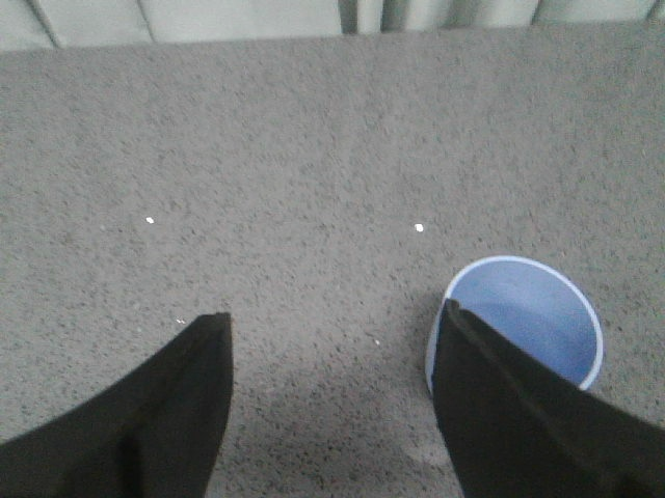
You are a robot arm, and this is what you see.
Prompt: Is the spot at [507, 457] or the spot at [64, 374] the nearer one?
Response: spot at [507, 457]

Prompt: Where along the depth axis is the spot at [434, 194], counting from the camera (inches)? Leave out the unit.
Response: 16.9

Prompt: What's the distance to the spot at [57, 38] from the camera position (inches)? Leave out the unit.
Response: 19.9

Prompt: The spot at [64, 374] to the spot at [434, 194], how far (inches)? Leave out the unit.
Response: 11.9

Prompt: Camera-to-spot at [88, 196] range (inches)? Leave out the unit.
Response: 16.3

Prompt: Guess how far the spot at [264, 426] is from the lens. [inches] Leave out the unit.
Response: 12.8

